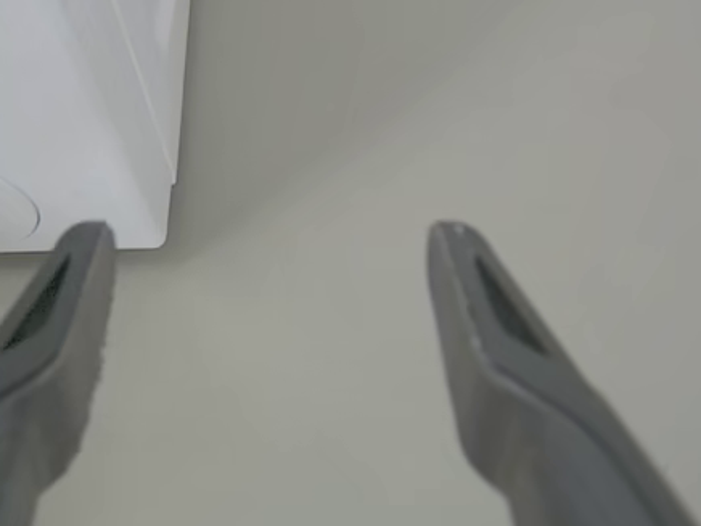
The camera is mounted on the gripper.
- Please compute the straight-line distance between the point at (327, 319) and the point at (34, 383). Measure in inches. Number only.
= 15.0
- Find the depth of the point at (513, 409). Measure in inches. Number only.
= 3.4
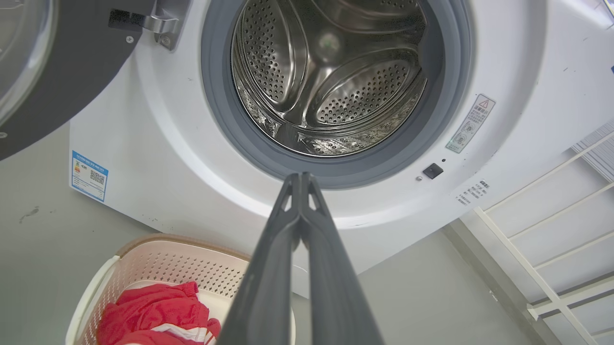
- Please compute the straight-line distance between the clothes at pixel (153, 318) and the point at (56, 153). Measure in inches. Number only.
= 16.9
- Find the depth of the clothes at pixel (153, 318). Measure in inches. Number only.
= 14.8
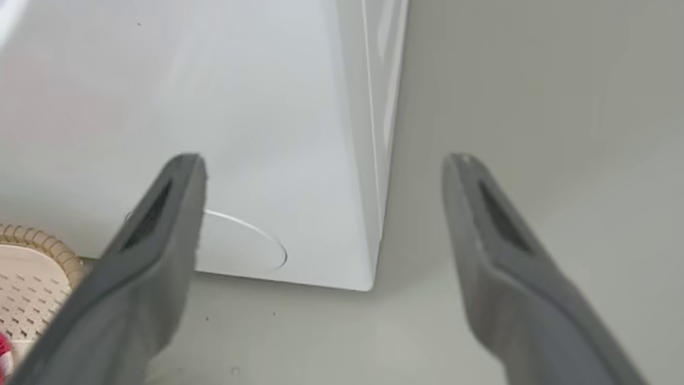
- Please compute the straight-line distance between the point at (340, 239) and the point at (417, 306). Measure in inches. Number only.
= 4.9
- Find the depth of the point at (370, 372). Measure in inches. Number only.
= 18.2
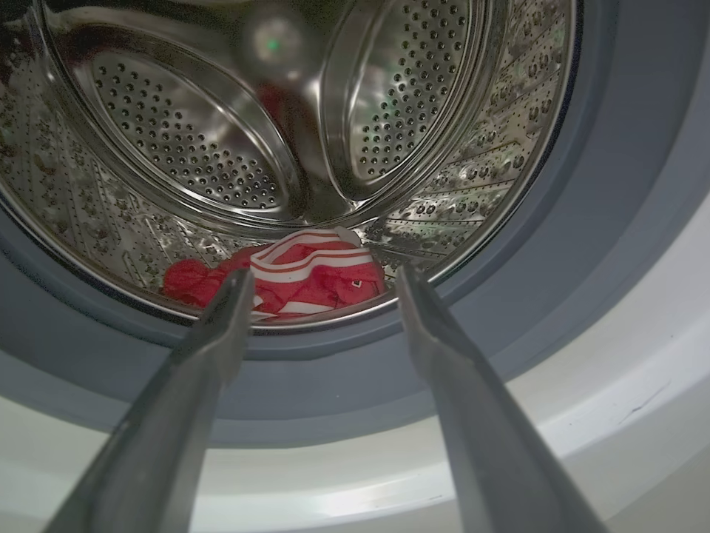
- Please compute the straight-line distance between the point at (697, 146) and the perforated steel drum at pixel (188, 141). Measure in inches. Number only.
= 20.7
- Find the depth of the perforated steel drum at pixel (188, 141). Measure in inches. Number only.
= 19.4
